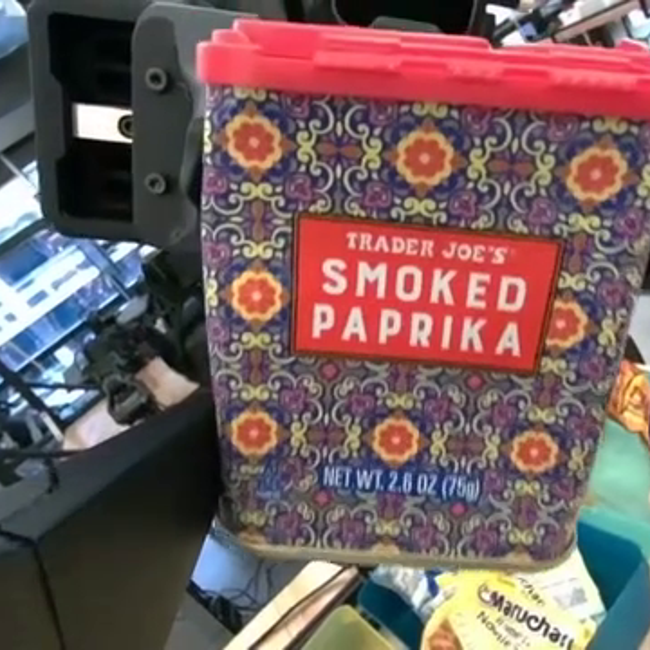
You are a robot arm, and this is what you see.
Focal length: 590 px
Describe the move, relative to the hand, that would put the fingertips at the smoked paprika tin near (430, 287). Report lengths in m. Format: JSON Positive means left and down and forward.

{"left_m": 0.006, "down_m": -0.032, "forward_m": -0.020}

